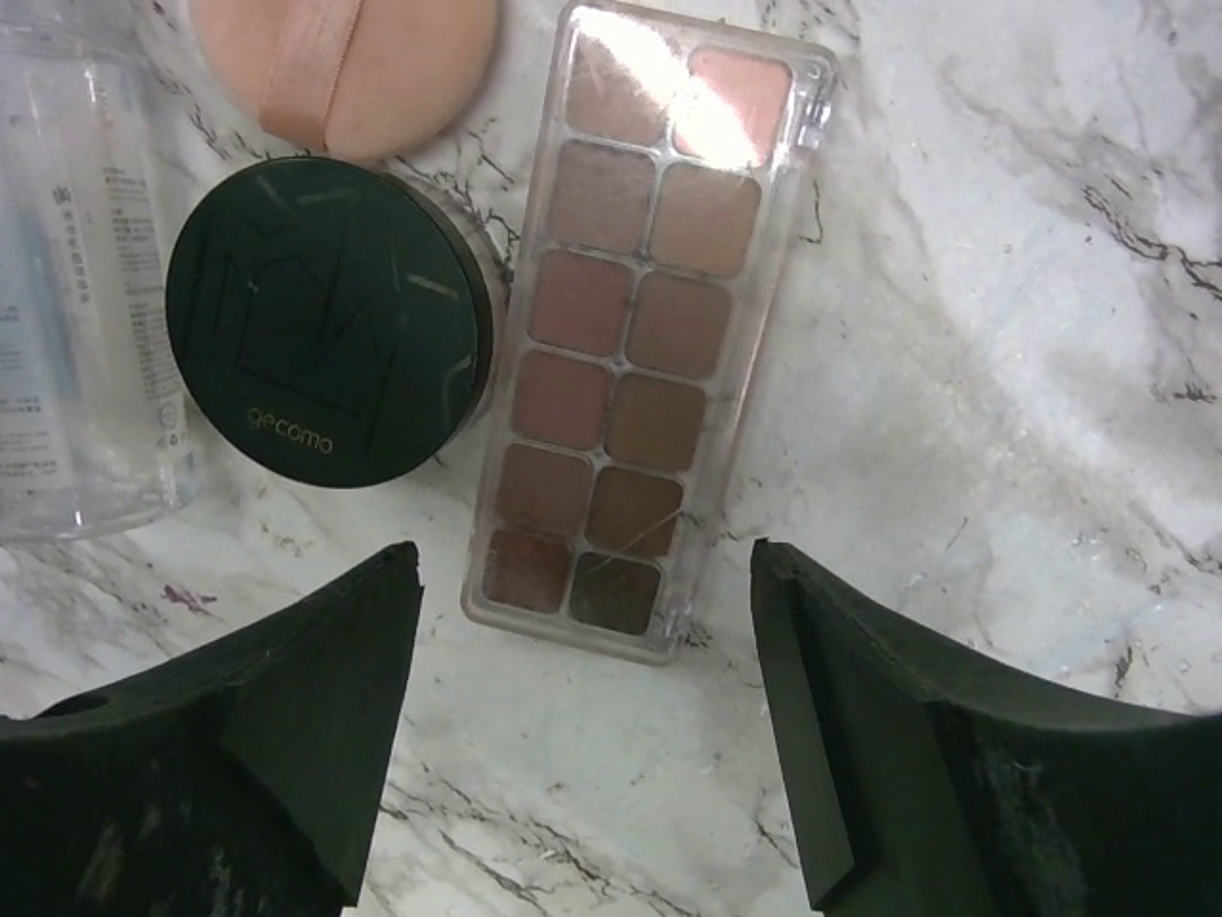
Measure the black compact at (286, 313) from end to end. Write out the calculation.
Real span ≈ 6.3 cm
Edges: (169, 284), (491, 364)
Span in pixels = √((491 - 169)² + (364 - 284)²) = 332 px
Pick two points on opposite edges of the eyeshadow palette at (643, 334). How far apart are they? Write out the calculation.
Real span ≈ 5.2 cm
Edges: (512, 306), (755, 358)
Span in pixels = √((755 - 512)² + (358 - 306)²) = 249 px
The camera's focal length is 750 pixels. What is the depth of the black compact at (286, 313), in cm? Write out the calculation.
Depth = focal length · real span / span in pixels = 750 · 6.3 / 332 = 14.2 cm
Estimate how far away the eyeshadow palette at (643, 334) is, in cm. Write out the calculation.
Depth = focal length · real span / span in pixels = 750 · 5.2 / 249 = 15.7 cm
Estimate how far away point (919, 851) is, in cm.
7.0
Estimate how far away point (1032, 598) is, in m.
0.17
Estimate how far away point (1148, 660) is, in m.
0.17
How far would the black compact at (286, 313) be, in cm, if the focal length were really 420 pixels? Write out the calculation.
Depth = focal length · real span / span in pixels = 420 · 6.3 / 332 = 8.0 cm
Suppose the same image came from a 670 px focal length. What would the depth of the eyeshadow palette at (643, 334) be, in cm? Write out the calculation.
Depth = focal length · real span / span in pixels = 670 · 5.2 / 249 = 14.0 cm
